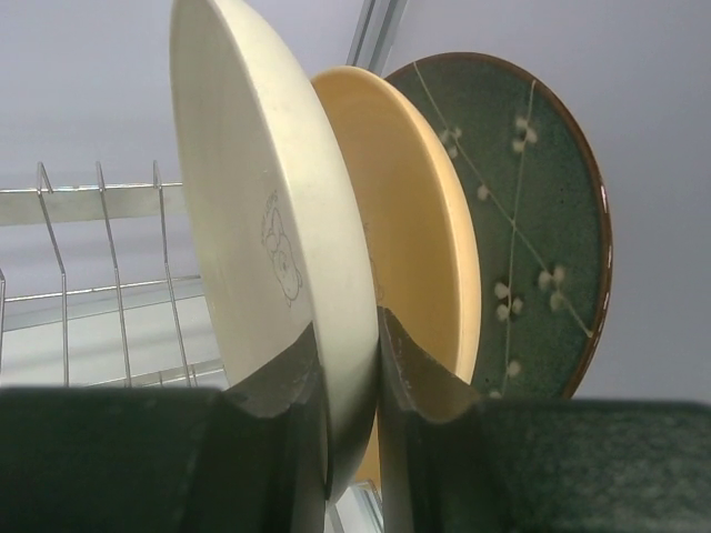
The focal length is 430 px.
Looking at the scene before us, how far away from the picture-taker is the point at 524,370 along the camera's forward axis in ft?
0.606

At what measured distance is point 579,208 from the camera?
16.2cm

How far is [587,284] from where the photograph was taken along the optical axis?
0.159 metres

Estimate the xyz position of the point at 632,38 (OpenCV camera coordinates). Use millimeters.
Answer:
(170, -145, 265)

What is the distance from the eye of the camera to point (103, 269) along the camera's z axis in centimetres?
56.2

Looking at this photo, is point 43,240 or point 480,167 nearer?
point 480,167

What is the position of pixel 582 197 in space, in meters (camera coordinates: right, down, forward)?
(0.084, -0.028, 0.161)

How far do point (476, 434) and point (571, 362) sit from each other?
14.8 centimetres

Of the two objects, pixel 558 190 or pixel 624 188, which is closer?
pixel 558 190

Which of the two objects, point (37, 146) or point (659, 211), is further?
point (37, 146)

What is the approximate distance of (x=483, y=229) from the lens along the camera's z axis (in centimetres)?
21.4

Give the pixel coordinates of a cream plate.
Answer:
[267,211]

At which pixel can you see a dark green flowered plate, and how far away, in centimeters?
(534, 211), 18.5 centimeters

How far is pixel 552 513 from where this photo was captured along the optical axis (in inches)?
1.15

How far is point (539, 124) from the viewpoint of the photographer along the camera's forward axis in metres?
0.177

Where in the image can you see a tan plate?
(428, 233)

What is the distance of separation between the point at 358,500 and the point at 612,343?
36.9cm

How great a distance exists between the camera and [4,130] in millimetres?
388

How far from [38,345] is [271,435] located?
64.9 cm

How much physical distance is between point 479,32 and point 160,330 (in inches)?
21.14
